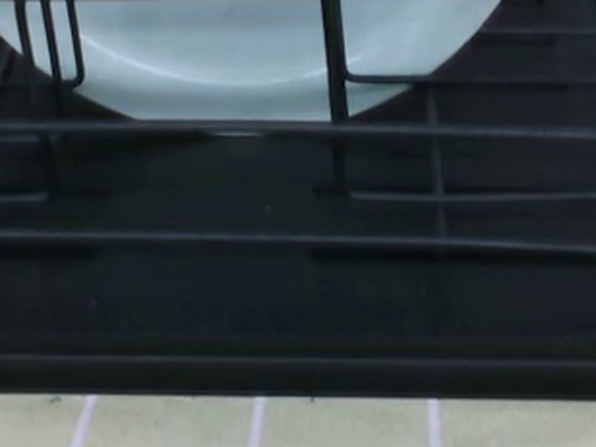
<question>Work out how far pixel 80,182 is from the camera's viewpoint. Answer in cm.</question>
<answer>38.2 centimeters.</answer>
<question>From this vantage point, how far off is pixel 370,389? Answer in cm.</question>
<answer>31.9 centimeters.</answer>
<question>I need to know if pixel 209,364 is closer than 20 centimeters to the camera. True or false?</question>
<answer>False.</answer>
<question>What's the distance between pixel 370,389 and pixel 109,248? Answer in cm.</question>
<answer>9.2 centimeters.</answer>
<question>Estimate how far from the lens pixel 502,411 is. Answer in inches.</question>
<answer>12.5 inches.</answer>
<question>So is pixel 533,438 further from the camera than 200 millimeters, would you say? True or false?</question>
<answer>True.</answer>
